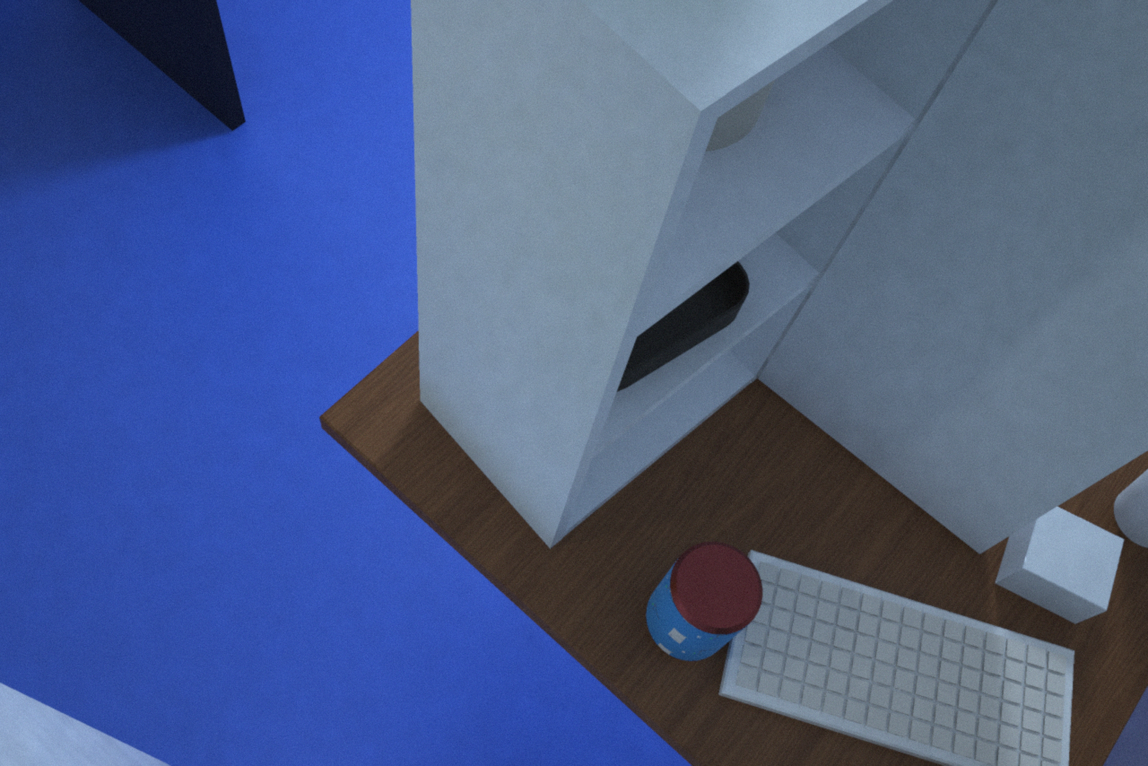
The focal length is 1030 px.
| the can @ (704, 601) width | 70 mm. |
| real distance the can @ (704, 601) to the keyboard @ (900, 672) | 216 mm. |
